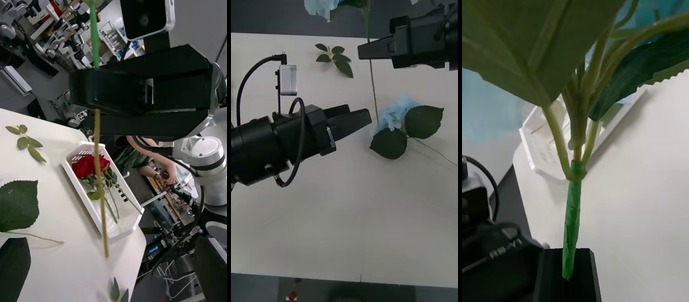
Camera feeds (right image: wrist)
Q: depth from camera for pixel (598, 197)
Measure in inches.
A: 22.1 in or so.
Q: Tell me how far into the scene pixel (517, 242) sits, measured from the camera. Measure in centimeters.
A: Roughly 21.2 cm.
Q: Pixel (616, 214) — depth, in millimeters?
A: Estimated at 506 mm.
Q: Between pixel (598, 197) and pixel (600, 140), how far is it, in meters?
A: Just about 0.140 m.
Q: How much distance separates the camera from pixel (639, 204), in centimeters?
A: It's about 47.6 cm away.
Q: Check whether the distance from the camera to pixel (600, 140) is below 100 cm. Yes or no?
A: Yes
